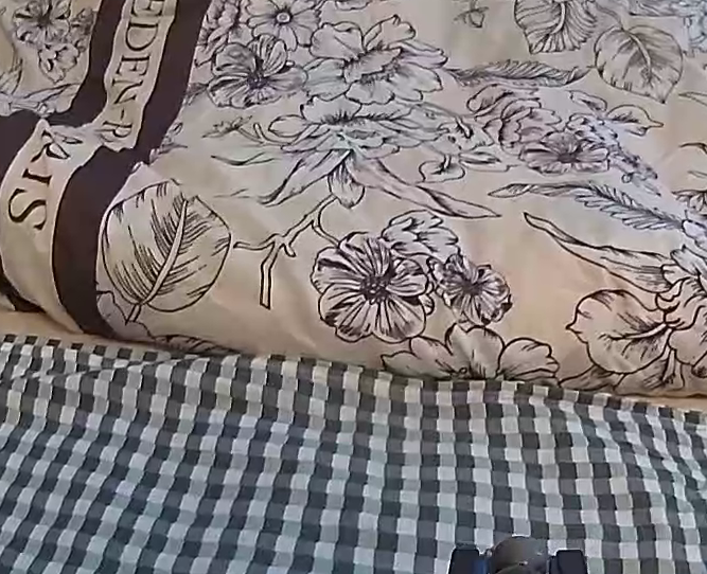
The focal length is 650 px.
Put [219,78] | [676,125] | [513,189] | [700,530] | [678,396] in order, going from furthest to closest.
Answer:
[219,78] > [676,125] > [513,189] > [678,396] > [700,530]

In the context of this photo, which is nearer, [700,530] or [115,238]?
[700,530]

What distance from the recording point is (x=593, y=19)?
60.8 centimetres

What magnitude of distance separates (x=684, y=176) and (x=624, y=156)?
5.3cm

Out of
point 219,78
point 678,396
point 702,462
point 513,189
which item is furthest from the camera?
point 219,78

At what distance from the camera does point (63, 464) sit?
1.093 feet

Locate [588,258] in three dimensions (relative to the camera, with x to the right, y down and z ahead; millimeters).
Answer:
(146, -20, 393)

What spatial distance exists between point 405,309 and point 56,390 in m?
0.22

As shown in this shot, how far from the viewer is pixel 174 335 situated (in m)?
0.40

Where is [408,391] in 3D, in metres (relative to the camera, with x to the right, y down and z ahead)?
(0.032, 0.062, 0.384)

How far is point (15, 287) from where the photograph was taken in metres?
0.43

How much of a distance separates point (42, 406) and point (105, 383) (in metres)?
0.04

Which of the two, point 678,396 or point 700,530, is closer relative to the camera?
point 700,530

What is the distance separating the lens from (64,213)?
0.41 meters

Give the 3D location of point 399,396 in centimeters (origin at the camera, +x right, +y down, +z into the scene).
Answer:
(2.7, 6.5, 38.2)

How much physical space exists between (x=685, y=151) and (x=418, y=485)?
1.275 feet

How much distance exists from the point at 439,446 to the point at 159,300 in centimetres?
19.2

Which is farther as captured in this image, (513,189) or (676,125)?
(676,125)

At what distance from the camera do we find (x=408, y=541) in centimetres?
29.6

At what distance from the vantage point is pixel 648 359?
377 millimetres

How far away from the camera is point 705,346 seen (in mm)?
370

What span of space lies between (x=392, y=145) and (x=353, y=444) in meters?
0.26

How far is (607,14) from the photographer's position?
609 millimetres
